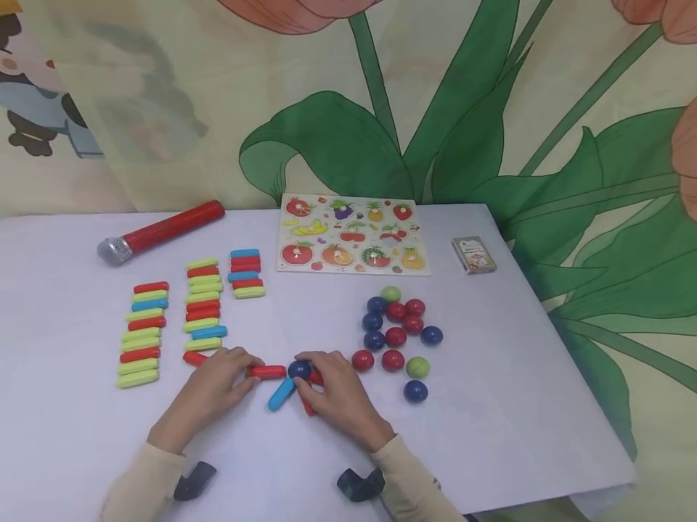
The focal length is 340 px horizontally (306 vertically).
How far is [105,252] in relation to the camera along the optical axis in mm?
553

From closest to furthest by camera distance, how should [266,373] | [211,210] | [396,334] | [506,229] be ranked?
1. [266,373]
2. [396,334]
3. [211,210]
4. [506,229]

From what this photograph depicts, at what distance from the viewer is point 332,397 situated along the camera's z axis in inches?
17.38

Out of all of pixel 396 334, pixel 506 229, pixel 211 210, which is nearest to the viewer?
pixel 396 334

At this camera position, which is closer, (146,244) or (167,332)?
(167,332)

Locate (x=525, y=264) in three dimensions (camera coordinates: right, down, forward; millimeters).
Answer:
(370, 8, 744)

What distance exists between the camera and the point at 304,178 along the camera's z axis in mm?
742

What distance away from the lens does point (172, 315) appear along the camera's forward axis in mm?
534

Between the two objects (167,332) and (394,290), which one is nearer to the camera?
(167,332)

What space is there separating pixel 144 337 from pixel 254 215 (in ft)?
1.044

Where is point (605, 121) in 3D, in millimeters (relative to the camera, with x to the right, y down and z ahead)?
(409, -249, 575)

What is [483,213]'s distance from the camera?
2.614ft

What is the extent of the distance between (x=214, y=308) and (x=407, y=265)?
0.364m

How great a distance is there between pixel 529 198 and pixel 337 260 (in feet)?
1.395

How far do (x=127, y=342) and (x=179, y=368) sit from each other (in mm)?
91

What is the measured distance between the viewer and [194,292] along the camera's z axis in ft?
1.837

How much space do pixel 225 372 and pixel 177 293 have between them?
21.4 centimetres

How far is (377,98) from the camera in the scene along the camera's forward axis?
562 mm

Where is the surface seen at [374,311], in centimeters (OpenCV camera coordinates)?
(4.4, 9.5, 58.6)

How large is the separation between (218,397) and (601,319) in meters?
0.610

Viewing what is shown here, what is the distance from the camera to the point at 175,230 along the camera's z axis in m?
0.616

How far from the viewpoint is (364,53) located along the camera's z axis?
490 mm
